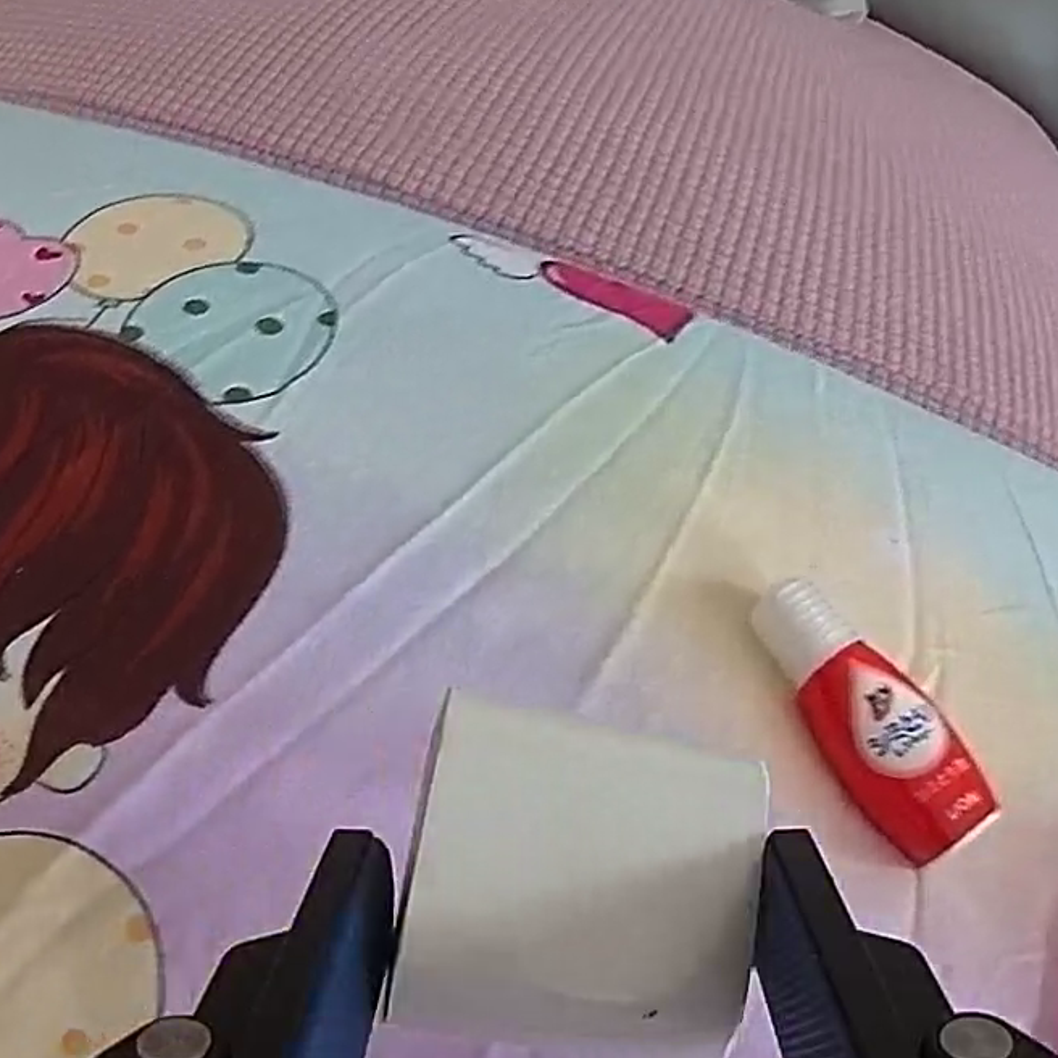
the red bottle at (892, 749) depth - 0.21 meters
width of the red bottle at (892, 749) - 0.03 meters
